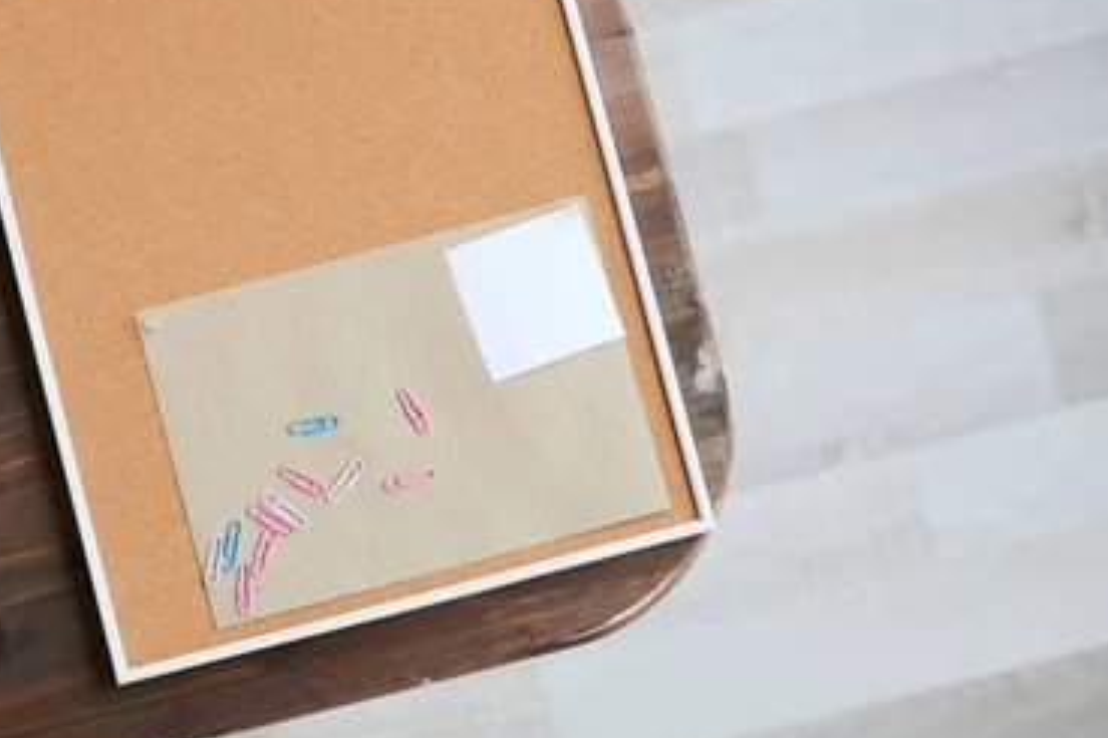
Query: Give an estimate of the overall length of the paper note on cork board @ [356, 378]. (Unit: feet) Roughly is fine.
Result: 1 foot
